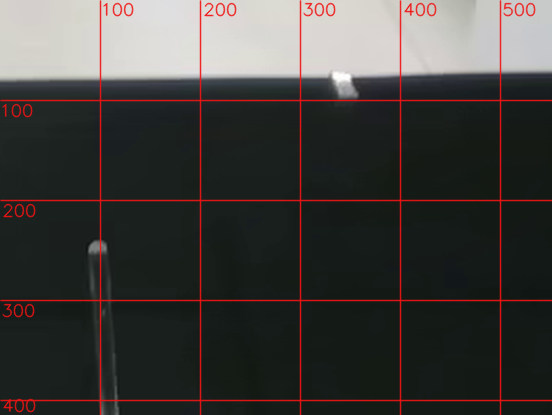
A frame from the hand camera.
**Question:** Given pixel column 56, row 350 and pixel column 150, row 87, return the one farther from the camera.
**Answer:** pixel column 150, row 87

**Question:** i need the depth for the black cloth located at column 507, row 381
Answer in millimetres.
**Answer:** 836

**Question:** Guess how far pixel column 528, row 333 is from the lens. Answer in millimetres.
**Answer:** 880

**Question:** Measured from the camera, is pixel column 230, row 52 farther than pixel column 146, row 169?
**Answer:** Yep

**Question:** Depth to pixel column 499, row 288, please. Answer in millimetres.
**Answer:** 923

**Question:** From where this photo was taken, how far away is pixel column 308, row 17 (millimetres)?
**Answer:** 2833

